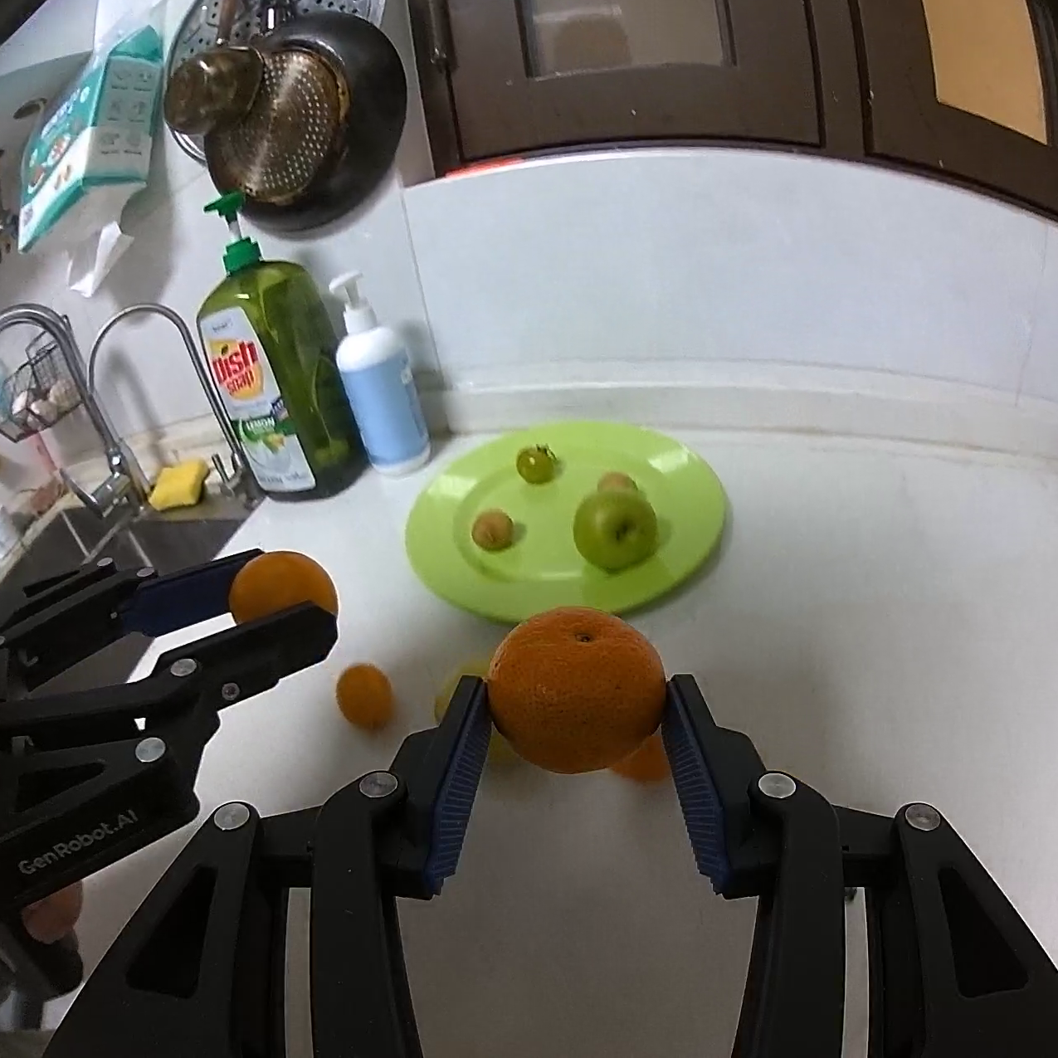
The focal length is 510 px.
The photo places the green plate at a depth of 31.8 centimetres.
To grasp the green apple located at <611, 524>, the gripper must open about 4.9 centimetres.
